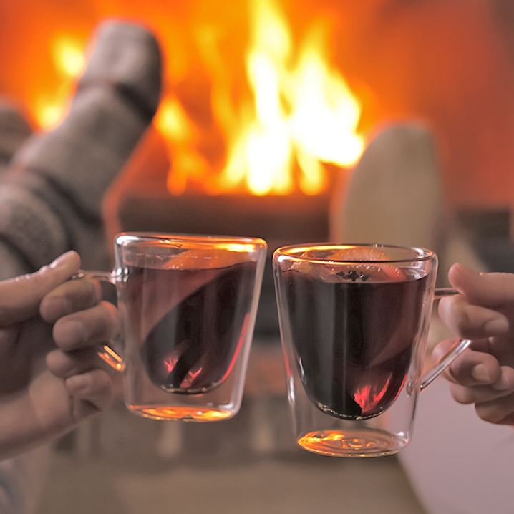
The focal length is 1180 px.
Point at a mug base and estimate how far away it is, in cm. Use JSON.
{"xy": [352, 442], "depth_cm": 61.5}
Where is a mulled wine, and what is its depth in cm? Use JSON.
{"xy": [353, 334], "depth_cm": 57.6}
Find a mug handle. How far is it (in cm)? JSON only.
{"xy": [104, 347], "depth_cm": 66.2}
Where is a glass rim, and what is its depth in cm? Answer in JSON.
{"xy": [322, 246], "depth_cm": 59.9}
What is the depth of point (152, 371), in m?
0.644
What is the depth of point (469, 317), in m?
0.588
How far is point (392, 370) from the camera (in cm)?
59.3
